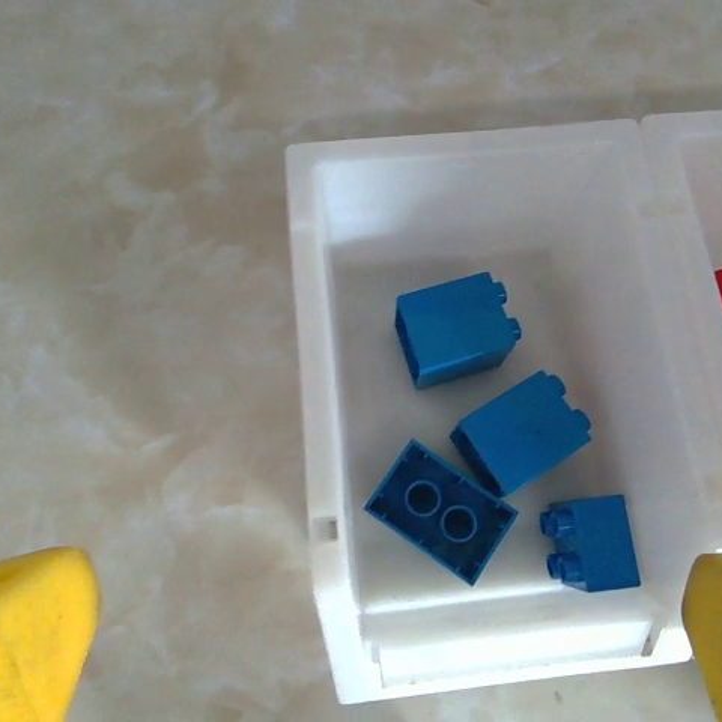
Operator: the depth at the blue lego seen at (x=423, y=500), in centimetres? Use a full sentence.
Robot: The blue lego seen at (x=423, y=500) appears at a camera distance of 22.2 cm.
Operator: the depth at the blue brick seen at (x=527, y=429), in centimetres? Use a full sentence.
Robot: The blue brick seen at (x=527, y=429) appears at a camera distance of 21.6 cm.
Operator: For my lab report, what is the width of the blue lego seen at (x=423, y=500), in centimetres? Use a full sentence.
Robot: The blue lego seen at (x=423, y=500) measures 3.0 cm across.
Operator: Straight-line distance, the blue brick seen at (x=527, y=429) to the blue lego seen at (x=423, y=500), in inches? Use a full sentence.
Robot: In the real scene, the blue brick seen at (x=527, y=429) and the blue lego seen at (x=423, y=500) are separated by 1.8 in, point to point.
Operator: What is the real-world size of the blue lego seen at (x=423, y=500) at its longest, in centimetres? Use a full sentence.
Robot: The actual length of the blue lego seen at (x=423, y=500) is close to 4.8 cm.
